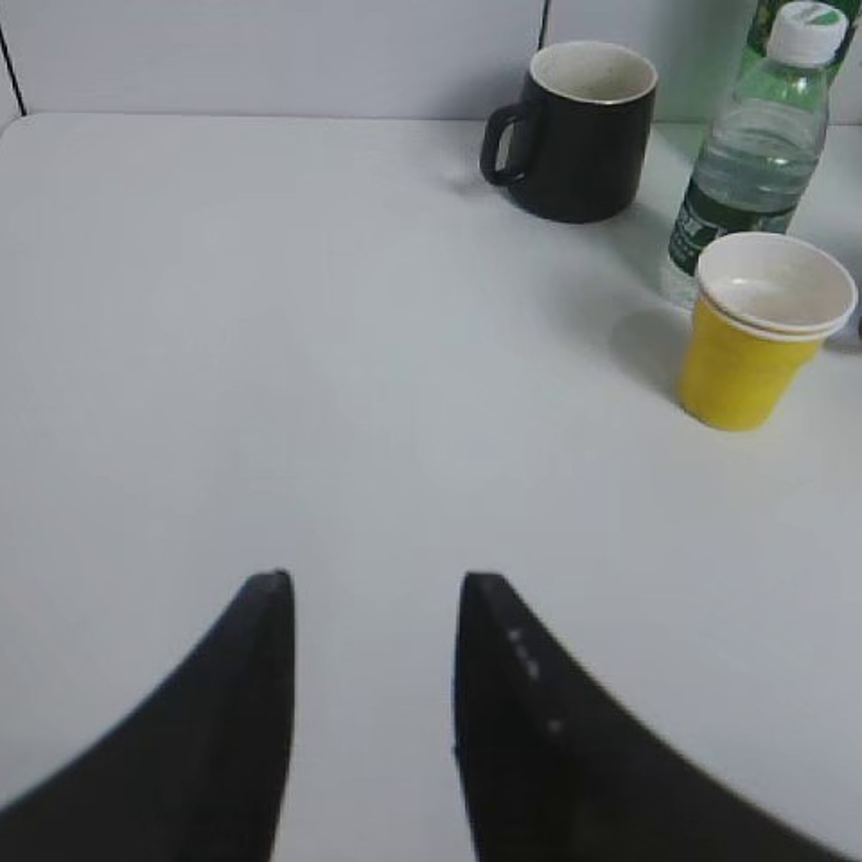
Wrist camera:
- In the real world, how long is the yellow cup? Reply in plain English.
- I'd guess 0.099 m.
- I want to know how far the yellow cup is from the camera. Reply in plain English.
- Its depth is about 0.416 m.
